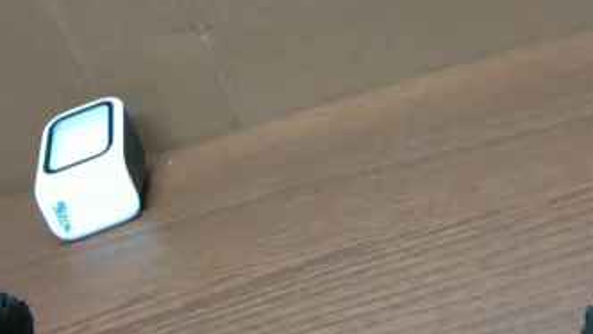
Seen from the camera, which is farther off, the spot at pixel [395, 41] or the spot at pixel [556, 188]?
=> The spot at pixel [395, 41]
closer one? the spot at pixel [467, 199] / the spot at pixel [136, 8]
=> The spot at pixel [467, 199]
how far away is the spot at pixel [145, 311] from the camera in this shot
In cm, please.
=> 44 cm
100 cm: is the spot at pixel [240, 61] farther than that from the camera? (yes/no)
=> No
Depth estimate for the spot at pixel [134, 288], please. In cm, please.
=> 46 cm
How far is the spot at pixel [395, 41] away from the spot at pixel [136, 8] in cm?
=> 28 cm
